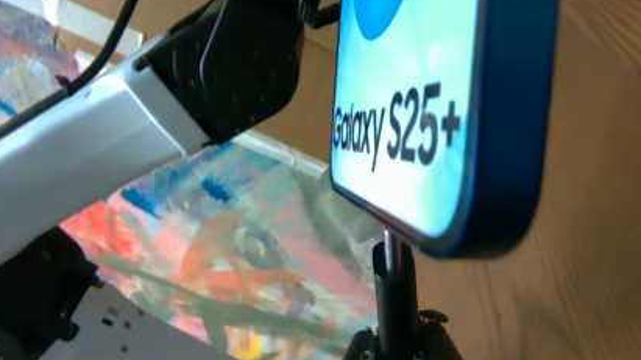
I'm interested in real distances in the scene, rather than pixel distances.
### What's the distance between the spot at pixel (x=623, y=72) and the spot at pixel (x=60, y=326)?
0.518 meters

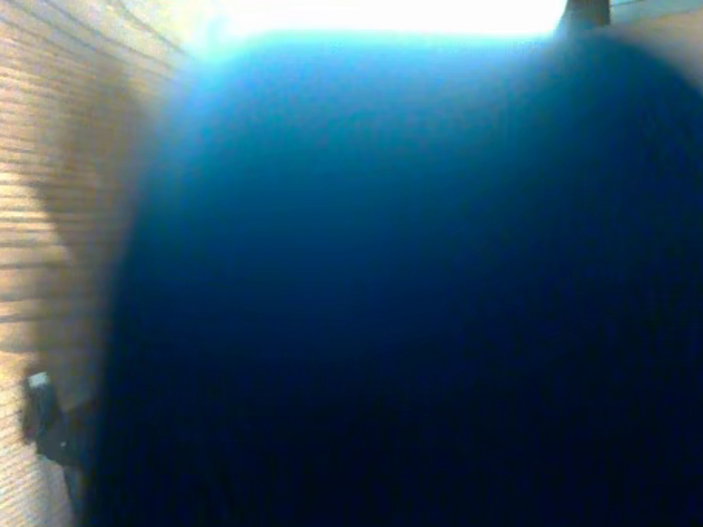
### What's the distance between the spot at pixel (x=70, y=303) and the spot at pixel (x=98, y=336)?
0.030 meters

